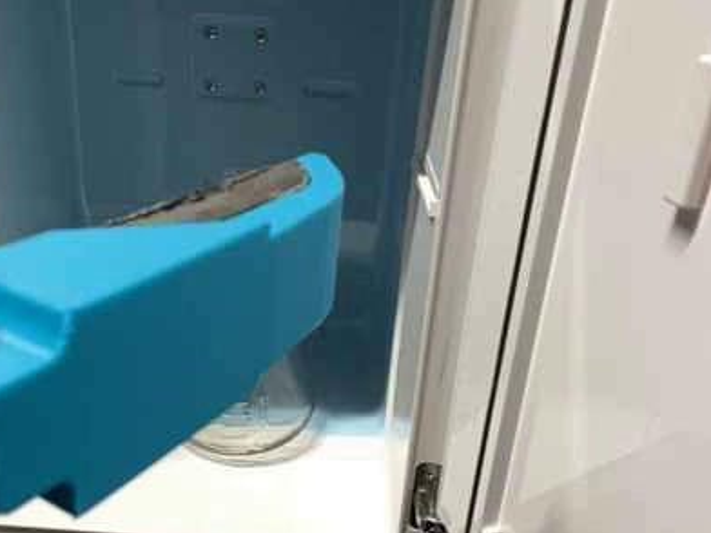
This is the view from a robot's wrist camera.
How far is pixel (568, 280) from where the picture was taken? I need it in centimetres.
24.4 cm.

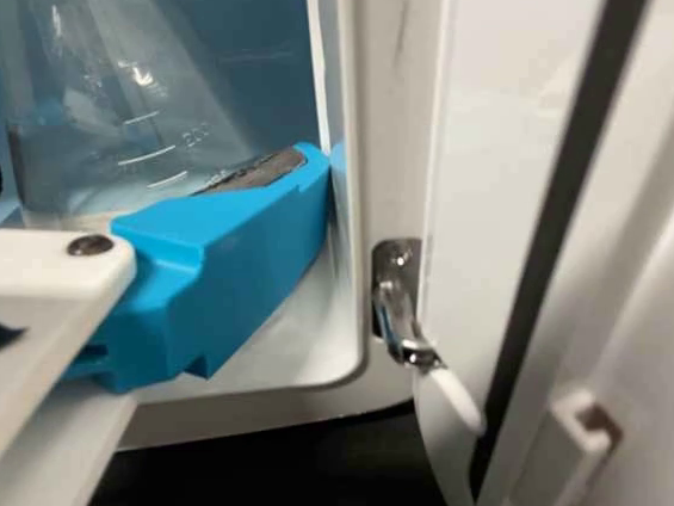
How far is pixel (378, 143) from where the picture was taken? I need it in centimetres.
9.6 cm.

